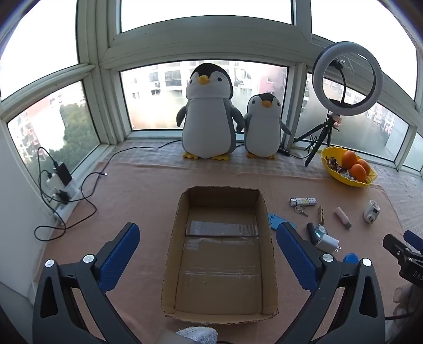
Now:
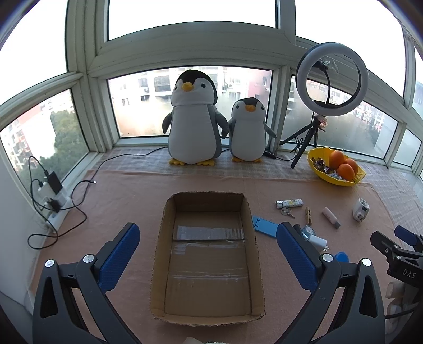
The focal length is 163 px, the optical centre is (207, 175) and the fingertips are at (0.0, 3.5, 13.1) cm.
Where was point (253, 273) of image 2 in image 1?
[267, 271]
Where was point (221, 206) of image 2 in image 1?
[236, 201]
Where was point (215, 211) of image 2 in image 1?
[229, 206]
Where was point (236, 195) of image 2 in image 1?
[252, 191]
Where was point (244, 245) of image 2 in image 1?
[258, 243]
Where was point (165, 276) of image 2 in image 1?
[176, 272]
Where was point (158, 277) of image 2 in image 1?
[170, 273]
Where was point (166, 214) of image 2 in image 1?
[180, 208]
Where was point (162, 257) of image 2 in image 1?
[175, 252]
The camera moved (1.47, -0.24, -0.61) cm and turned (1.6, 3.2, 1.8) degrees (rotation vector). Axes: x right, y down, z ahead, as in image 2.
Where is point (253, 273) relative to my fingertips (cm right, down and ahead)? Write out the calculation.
Match in image 1: (267, 271)
Lens distortion: too large to triangulate
Estimated depth ≈ 23.7 cm
Right of the camera ≈ 8.0 cm
Down from the camera ≈ 16.8 cm
Offset = (right, down, depth) − fingertips = (8.0, 16.8, 23.7) − (0.0, 3.5, 13.1) = (8.0, 13.3, 10.6) cm
Between the fingers? no
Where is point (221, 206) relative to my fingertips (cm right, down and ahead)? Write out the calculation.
Match in image 1: (236, 201)
Lens distortion: small
Without the rotation = (236, 201) rotated by (-1.6, -3.2, -1.8) degrees = (228, 205)
Shift in x = 228 − 221 = 7 px, too small to triangulate
Estimated depth ≈ 37.4 cm
Right of the camera = (x − centre x) × depth / focal length = (221 − 207) × 37.4 / 163 = 3.2 cm
Down from the camera = (y − centre y) × depth / focal length = (206 − 175) × 37.4 / 163 = 7.1 cm
Offset = (right, down, depth) − fingertips = (3.2, 7.1, 37.4) − (0.0, 3.5, 13.1) = (3.2, 3.6, 24.3) cm
Between the fingers? no
